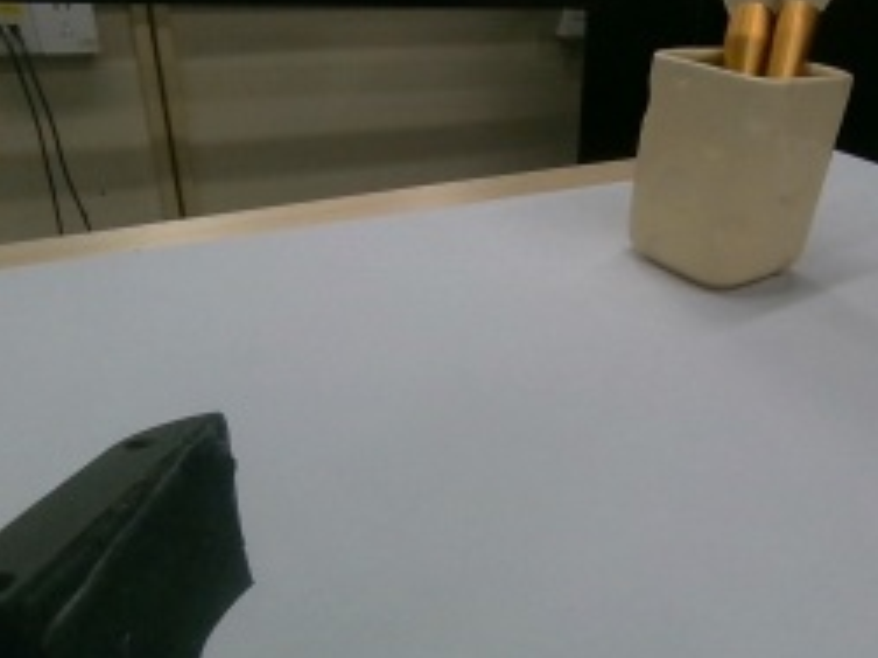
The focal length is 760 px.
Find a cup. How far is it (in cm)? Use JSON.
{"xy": [732, 162], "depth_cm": 36.5}
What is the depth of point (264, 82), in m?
1.413
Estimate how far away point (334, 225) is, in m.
0.441
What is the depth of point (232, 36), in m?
1.346
